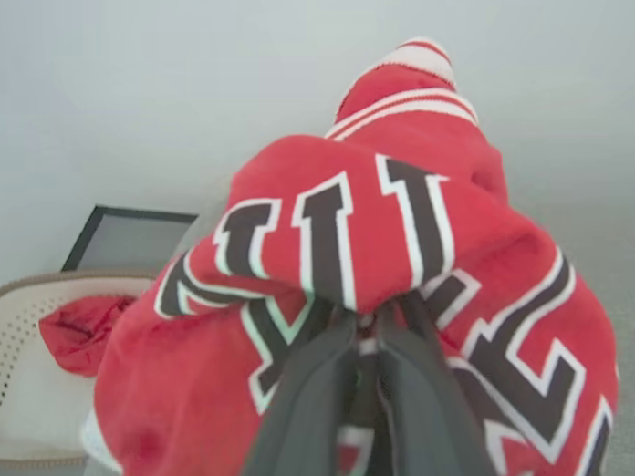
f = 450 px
How long would a straight line from the point at [35, 242] to the point at [345, 56] be?
A: 36.1 inches
B: 24.0 inches
B: 24.0 inches
Find the distance between the point at [35, 242] and the camera.
A: 20.9 inches
B: 43.7 inches
C: 30.2 inches
C: 30.2 inches
What's the 3D distance the point at [485, 81] to the point at [613, 89]?
A: 4.6 inches
B: 8.0 inches
A: 4.6 inches
Please tell me the depth of the point at [518, 139] as seen from the camera.
A: 35.7 inches
B: 18.1 inches
B: 18.1 inches
need distance the point at [267, 6] to the point at [518, 139]
A: 6.9 inches
B: 11.5 inches
B: 11.5 inches
how far away is the point at [345, 56] from the camera in this shot
A: 17.1 inches
B: 36.5 inches
A: 17.1 inches
depth from camera for the point at [267, 6]
A: 10.6 inches
B: 16.2 inches
C: 4.5 inches
D: 6.9 inches
B: 16.2 inches
